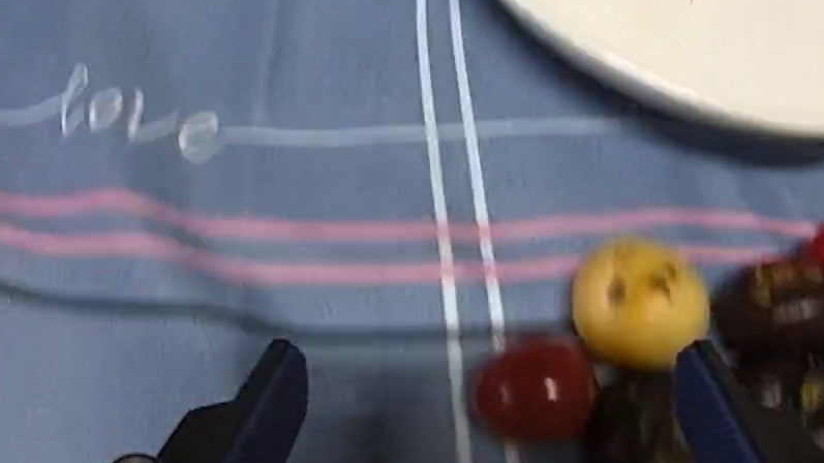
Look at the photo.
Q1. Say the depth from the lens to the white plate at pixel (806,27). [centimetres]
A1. The camera is 27.2 cm from the white plate at pixel (806,27).

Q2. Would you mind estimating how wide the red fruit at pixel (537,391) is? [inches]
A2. Probably around 1.3 in.

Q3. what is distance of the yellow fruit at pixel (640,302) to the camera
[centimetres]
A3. Somewhere near 16.4 cm.

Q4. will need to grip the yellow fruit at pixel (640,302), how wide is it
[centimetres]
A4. Roughly 3.8 cm.

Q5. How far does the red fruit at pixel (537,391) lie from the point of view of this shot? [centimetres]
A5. It's 15.5 cm away.

